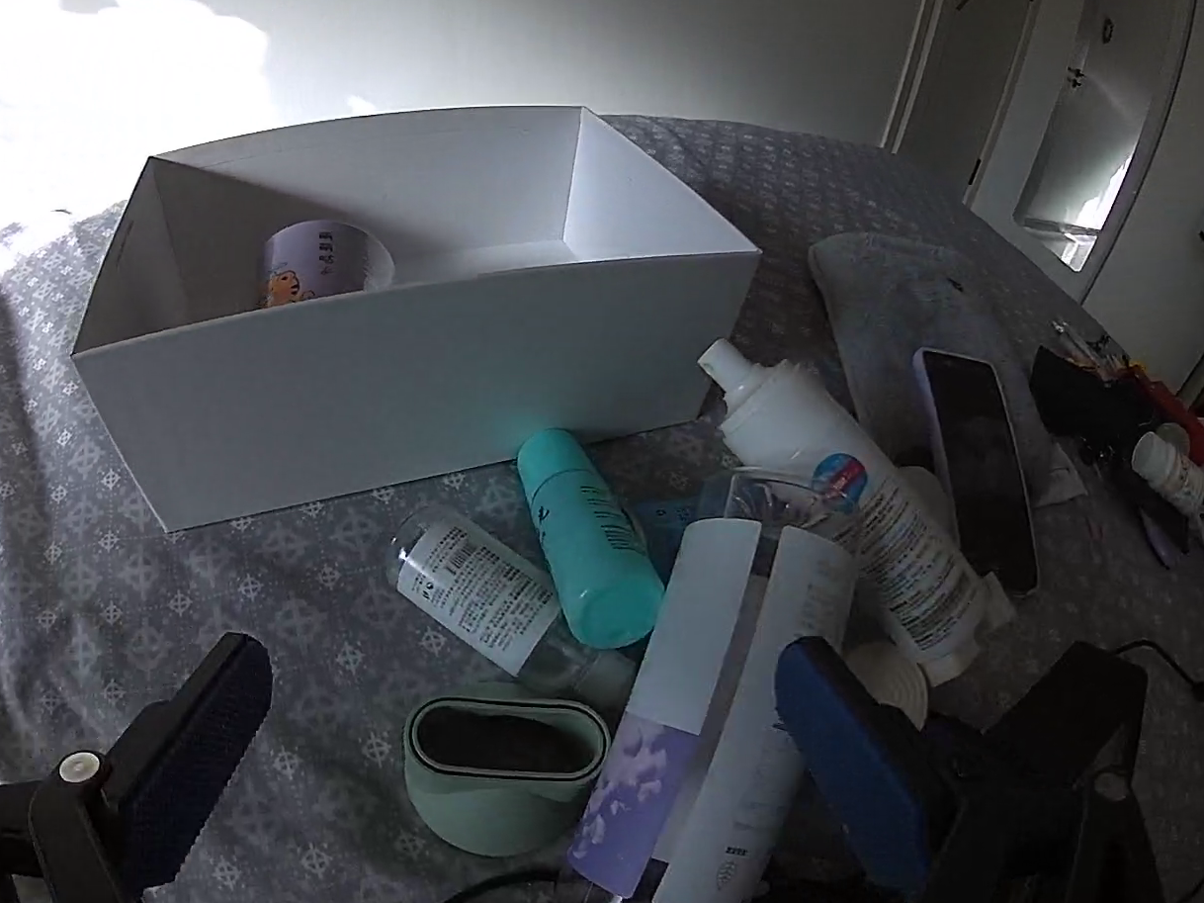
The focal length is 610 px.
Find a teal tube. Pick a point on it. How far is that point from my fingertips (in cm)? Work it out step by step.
Where the fingertips would meet: pixel (514, 624), depth ≈ 13.1 cm
Teal tube: pixel (610, 588), depth ≈ 22.8 cm
Forward = object depth - fingertip depth = 22.8 - 13.1 = 9.7 cm
Right of the fingertips ≈ 3.6 cm
Down from the fingertips ≈ 1.2 cm
Total distance = √(forward² + right² + down²) = √(9.7² + 3.6² + 1.2²) = 10.4 cm
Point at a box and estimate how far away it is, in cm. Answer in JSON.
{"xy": [565, 280], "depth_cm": 24.9}
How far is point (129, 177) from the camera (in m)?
0.855
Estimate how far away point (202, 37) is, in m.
0.735
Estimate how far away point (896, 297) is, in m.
0.407
